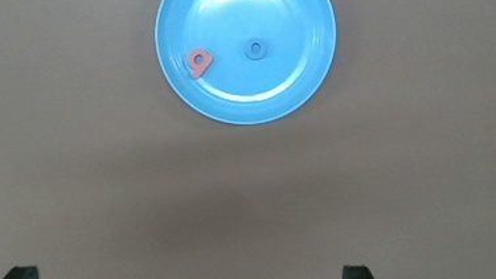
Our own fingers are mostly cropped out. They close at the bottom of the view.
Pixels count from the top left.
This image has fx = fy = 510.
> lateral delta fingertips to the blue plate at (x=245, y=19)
1.3 in right
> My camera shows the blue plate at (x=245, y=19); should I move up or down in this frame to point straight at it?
Up
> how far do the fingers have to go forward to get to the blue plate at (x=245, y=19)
16.7 in
